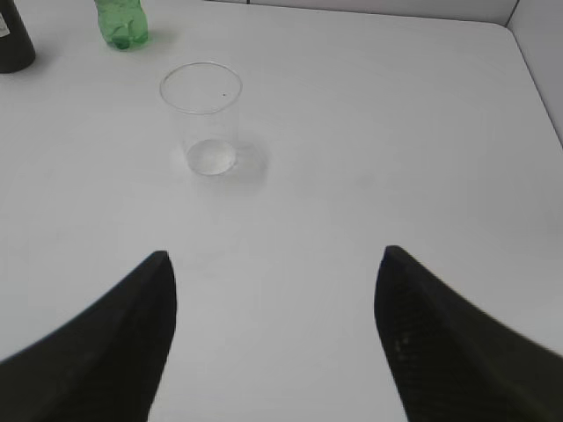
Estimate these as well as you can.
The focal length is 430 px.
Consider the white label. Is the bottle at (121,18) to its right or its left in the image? right
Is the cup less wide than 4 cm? no
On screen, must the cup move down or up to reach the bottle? up
